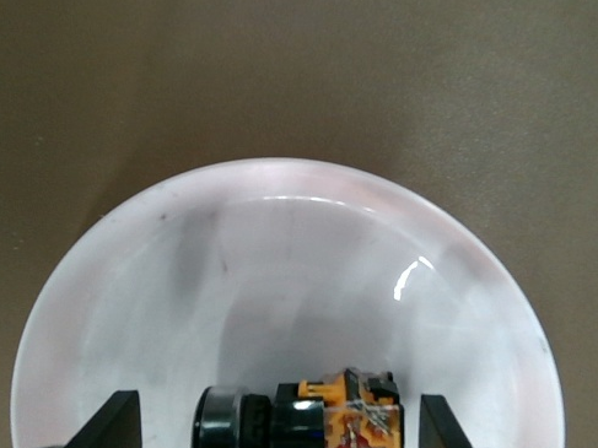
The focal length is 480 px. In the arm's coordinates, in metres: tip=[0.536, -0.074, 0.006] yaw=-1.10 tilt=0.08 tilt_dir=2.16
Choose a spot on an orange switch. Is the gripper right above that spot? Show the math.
Orange switch: at (313, 443)
Where the gripper would land: (284, 405)
Gap right in the picture ≈ 0.012 m
Gap up in the picture ≈ -0.004 m
Picture right, in the arm's axes = (cos(yaw), sin(yaw)) = (cos(-1.10), sin(-1.10)) = (0.454, -0.891)
Picture up, in the arm's axes = (-sin(yaw), cos(yaw)) = (0.891, 0.454)
Move = gap right · picture right + gap up · picture up = 0.012 · (0.454, -0.891) + (-0.004) · (0.891, 0.454) = (0.002, -0.013) m
Goal = tip + move = (0.536, -0.074) + (0.002, -0.013) = (0.538, -0.087) m
Length of the move = √(0.002² + (-0.013)²) = 0.013 m
Lined up (within 0.02 m)? 0.013 < 0.02, so yes
